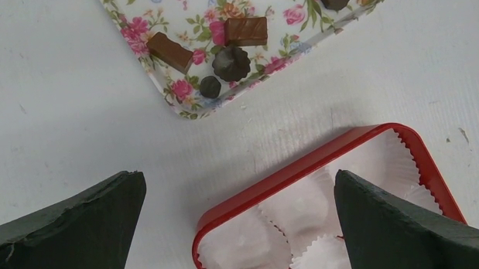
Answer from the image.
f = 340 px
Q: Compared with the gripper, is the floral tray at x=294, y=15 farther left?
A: no
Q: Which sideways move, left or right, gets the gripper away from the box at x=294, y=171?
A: left
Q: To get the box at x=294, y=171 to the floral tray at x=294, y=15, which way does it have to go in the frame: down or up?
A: up
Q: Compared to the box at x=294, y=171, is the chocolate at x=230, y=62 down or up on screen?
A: up
